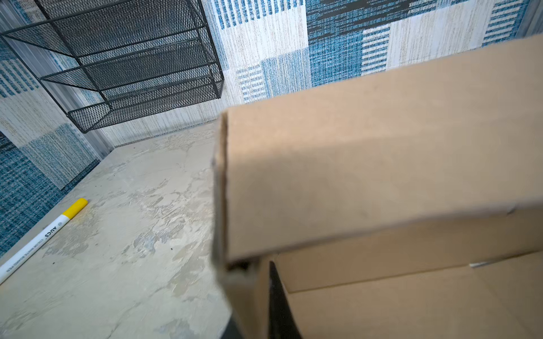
Tell me: the spot at x=113, y=310 or the spot at x=278, y=90, which is nearer the camera?

The spot at x=113, y=310

Along the optical axis, what's the offset from the spot at x=395, y=107 to the spot at x=47, y=62 (millimetres)?

376 millimeters

Is the spot at x=170, y=21 at a shallower depth than the spot at x=276, y=93?

Yes

Find the depth of the spot at x=147, y=187. Use millimetres.

343 millimeters

